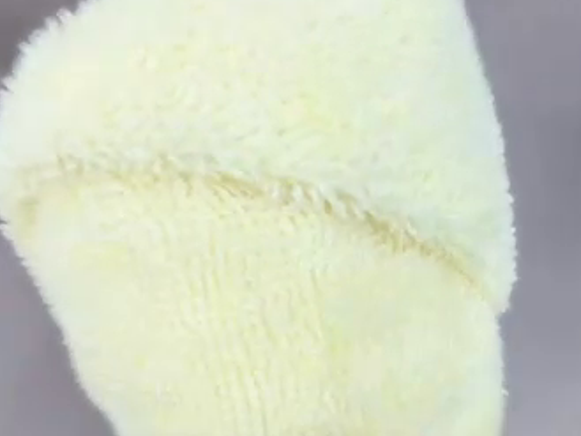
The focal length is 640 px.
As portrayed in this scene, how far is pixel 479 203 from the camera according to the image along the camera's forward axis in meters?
0.084

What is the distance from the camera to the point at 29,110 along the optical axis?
0.081 metres

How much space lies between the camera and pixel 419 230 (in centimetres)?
7.9

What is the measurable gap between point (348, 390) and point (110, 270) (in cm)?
3.4

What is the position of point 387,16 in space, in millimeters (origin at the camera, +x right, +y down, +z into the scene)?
(12, -26, 79)

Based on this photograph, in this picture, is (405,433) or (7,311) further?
(7,311)

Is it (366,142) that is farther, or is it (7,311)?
(7,311)

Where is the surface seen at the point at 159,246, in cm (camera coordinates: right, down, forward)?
(-1.6, 0.3, 7.7)

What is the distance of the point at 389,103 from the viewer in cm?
7.8

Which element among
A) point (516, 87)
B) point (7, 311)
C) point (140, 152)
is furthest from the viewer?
point (516, 87)

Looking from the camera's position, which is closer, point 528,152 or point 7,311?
point 7,311

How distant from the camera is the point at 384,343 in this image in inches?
3.08

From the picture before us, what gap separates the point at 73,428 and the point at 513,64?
213 millimetres

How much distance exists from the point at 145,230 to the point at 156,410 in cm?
2.4

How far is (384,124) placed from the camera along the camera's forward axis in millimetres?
77

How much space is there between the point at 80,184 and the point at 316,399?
0.040 meters

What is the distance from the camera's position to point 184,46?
0.076 metres

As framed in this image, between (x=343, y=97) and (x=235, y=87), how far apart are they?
0.043 feet

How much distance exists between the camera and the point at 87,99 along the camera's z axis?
0.076 meters

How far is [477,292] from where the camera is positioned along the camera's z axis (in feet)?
0.279

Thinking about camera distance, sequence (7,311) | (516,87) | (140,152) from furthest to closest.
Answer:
(516,87), (7,311), (140,152)

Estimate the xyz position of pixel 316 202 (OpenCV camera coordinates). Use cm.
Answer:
(0.3, -0.2, 7.5)

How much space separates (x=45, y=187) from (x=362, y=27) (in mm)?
46
